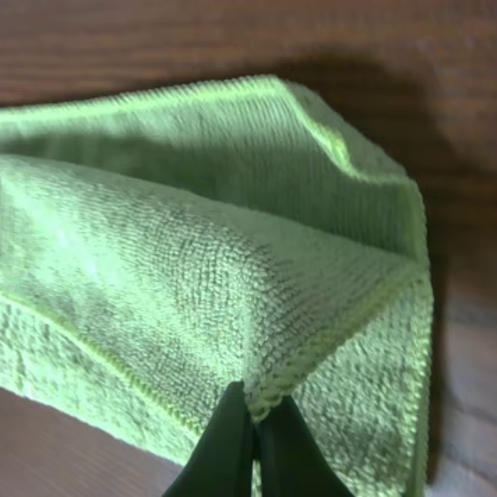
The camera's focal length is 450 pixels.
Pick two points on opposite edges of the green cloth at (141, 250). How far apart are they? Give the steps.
Real size ≈ 13.2 cm
Endpoints: (105, 428), (175, 88)
Size in the image = sqrt((175 - 105)^2 + (428 - 88)^2) = 347 px
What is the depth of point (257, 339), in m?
0.094
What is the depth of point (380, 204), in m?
0.120
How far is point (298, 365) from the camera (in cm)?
8.9
